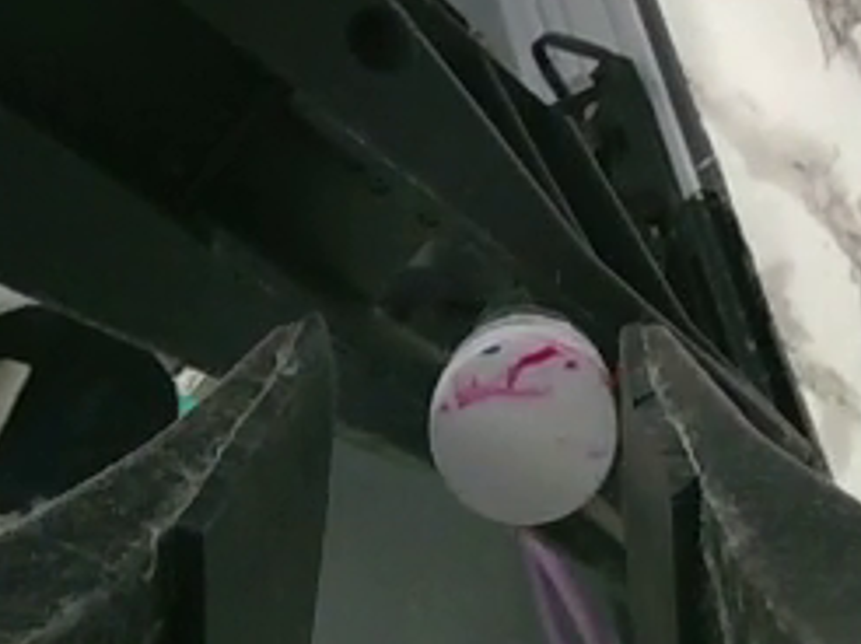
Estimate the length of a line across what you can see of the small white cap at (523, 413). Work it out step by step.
True size ~ 2.5 cm
Edge pixels: (523, 316), (523, 523)
Size in pixels = 523 - 316 = 207 px
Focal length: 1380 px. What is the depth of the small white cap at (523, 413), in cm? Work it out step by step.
Distance = focal length * true size / size in pixels = 1380 * 2.5 / 207 = 16.7 cm
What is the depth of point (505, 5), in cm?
74.0
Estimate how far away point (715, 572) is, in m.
0.080
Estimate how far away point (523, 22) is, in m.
0.722
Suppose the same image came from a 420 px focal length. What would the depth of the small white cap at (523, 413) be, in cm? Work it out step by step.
Distance = focal length * true size / size in pixels = 420 * 2.5 / 207 = 5.1 cm
